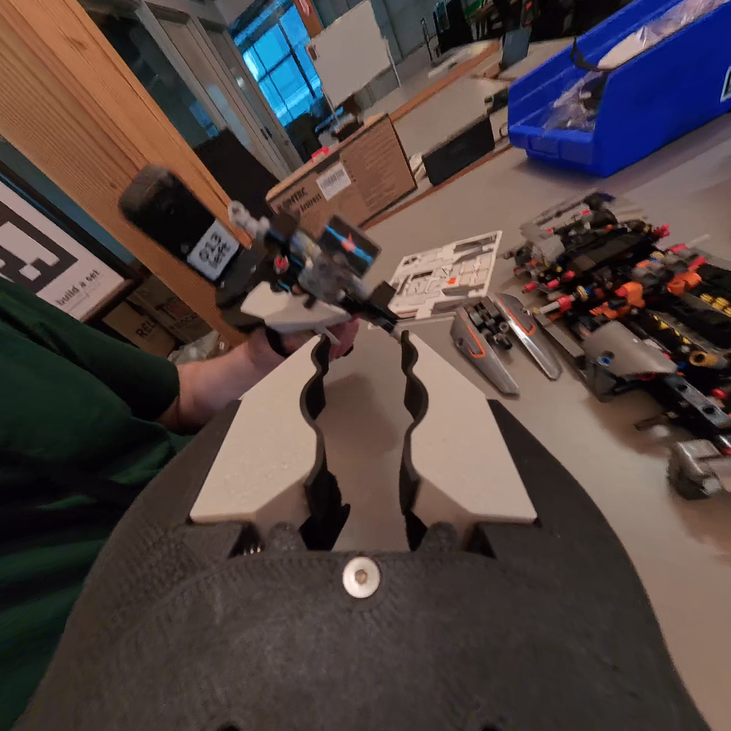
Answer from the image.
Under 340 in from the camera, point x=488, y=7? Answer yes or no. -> yes
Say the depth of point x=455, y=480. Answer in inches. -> The depth of point x=455, y=480 is 2.7 in.
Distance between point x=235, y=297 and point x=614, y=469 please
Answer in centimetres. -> Point x=235, y=297 and point x=614, y=469 are 27.8 cm apart.
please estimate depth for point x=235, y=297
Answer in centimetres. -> The distance between the lens and point x=235, y=297 is 23.6 cm.
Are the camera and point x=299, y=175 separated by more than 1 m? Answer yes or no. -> no
